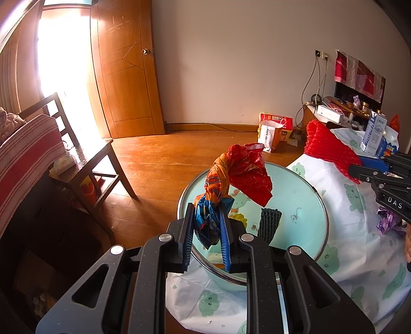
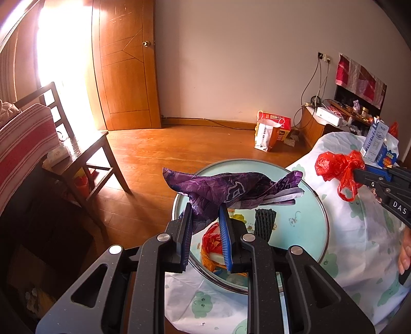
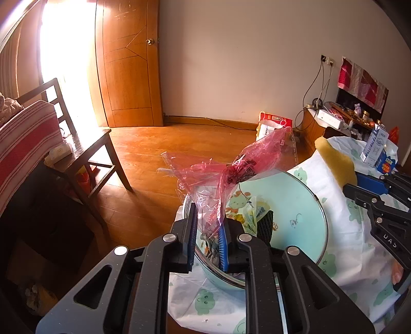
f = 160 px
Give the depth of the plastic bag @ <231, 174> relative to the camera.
5 inches.

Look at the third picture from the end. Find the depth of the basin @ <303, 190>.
10 inches.

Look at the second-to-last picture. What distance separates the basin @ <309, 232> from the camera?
8 inches.

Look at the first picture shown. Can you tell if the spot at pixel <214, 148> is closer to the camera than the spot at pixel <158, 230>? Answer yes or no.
No.

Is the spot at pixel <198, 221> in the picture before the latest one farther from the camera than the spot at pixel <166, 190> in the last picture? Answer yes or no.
No.

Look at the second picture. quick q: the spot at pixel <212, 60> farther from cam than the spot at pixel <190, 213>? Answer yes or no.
Yes.

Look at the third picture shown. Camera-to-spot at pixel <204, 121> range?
69 inches.

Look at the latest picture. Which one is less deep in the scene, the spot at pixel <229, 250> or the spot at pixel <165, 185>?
The spot at pixel <229, 250>.

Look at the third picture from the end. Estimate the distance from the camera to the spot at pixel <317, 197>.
8 inches.

